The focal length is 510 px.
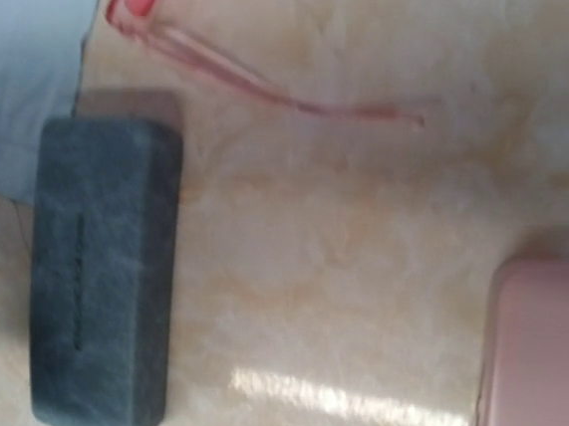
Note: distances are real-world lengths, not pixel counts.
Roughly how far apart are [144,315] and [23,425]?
0.483 ft

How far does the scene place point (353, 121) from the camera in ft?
0.74

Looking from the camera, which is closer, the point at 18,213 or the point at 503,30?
the point at 503,30

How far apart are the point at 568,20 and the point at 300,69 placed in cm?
12.3

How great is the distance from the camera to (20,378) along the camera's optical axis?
0.28 metres

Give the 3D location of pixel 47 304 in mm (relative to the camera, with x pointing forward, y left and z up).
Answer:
(234, 117, -45)

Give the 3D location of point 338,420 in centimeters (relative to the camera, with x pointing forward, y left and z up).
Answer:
(22.9, -2.6, -9.8)

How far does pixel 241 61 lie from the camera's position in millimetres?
240

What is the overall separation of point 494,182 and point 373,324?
82 millimetres

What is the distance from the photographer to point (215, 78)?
244mm

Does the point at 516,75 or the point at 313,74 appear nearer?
the point at 516,75

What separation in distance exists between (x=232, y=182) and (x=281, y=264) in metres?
0.04

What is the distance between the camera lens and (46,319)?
234mm

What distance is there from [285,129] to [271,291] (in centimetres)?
7.6

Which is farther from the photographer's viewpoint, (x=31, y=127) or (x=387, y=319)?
(x=31, y=127)

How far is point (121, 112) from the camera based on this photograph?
0.852 feet

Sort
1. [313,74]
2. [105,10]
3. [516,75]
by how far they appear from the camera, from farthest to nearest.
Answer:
[105,10], [313,74], [516,75]

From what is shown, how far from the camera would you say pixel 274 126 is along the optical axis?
0.775 ft

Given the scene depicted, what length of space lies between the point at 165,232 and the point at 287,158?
67 millimetres

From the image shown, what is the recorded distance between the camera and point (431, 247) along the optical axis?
217mm

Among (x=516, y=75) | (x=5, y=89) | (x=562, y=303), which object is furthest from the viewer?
(x=5, y=89)

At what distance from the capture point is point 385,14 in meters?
0.22

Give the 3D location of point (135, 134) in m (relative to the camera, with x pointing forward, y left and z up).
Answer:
(0.218, 0.066, 0.035)
